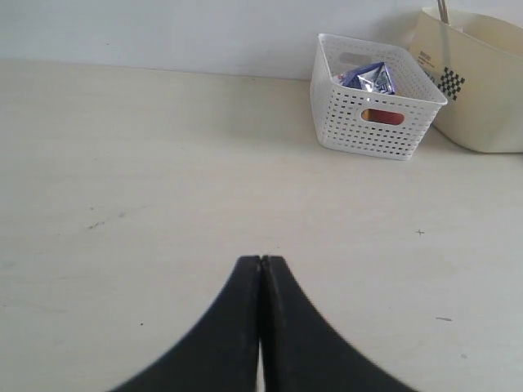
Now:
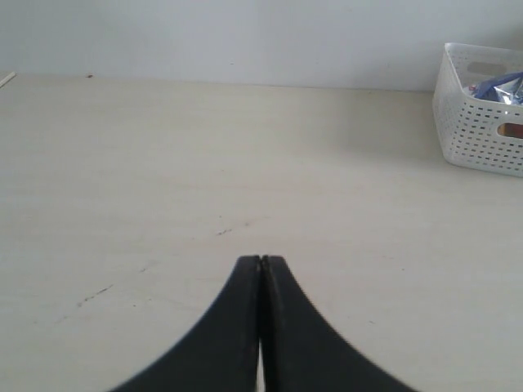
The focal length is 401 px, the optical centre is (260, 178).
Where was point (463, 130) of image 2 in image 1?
[333, 115]
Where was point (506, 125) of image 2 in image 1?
[369, 110]
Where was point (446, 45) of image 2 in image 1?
[320, 35]
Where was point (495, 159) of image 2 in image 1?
[360, 142]
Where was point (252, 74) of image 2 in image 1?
[130, 57]
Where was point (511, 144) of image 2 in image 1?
[373, 128]
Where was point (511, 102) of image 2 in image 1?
[372, 90]
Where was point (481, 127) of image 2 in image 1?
[348, 113]
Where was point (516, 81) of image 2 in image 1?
[375, 70]
